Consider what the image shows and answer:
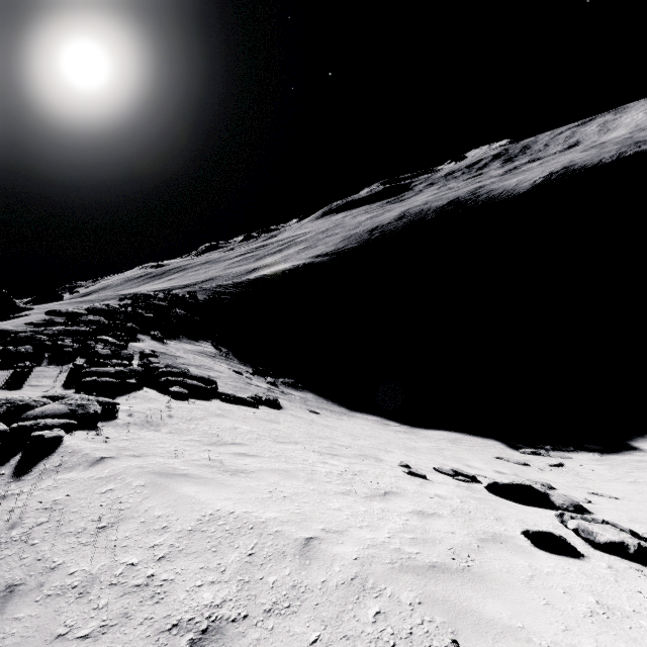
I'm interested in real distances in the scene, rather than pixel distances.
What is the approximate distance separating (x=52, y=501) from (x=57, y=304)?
84826 mm

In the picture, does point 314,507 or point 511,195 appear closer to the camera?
point 314,507

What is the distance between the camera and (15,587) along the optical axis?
10.8 feet

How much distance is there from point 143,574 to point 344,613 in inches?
85.6

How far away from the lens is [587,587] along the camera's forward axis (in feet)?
13.1

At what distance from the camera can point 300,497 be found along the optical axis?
220 inches

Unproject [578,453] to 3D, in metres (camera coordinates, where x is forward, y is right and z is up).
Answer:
(19.16, 15.12, -7.69)

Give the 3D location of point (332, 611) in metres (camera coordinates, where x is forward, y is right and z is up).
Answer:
(3.12, 0.08, -2.77)

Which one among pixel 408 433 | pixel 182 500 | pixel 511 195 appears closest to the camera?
pixel 182 500

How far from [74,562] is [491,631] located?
437 centimetres

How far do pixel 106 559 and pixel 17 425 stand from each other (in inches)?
183

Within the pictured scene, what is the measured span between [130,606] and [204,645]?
0.90 metres

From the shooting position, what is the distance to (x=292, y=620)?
3.03m

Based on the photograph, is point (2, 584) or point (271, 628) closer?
point (271, 628)

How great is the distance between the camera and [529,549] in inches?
201

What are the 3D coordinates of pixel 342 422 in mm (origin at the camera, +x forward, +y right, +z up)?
(18141, 1049, -5527)

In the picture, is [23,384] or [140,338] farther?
[140,338]

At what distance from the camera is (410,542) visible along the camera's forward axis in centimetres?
450

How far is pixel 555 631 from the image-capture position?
2971mm

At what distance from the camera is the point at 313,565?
3.62 metres

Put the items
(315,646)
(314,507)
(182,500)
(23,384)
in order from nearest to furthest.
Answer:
(315,646) → (182,500) → (314,507) → (23,384)

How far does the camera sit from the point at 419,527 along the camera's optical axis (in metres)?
5.20

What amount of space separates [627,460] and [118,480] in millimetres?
24278
